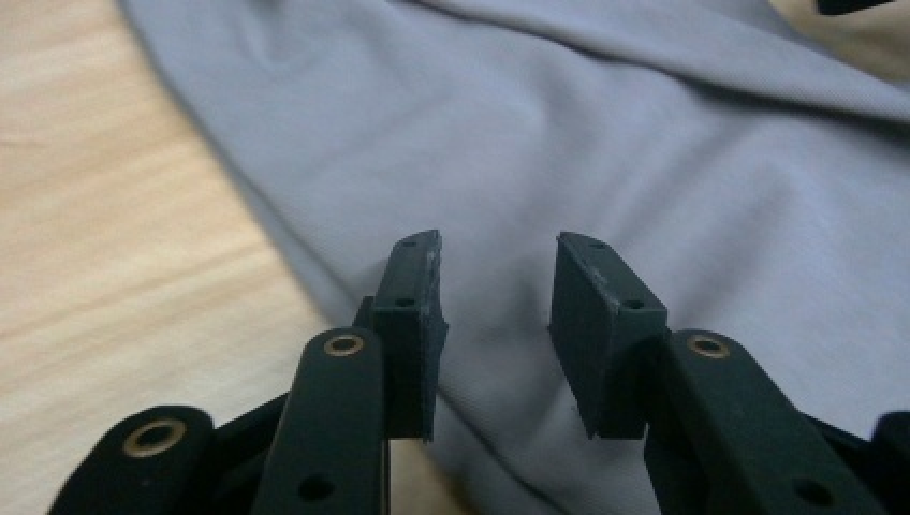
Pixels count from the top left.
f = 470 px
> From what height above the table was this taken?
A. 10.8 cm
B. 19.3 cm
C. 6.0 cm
A. 10.8 cm
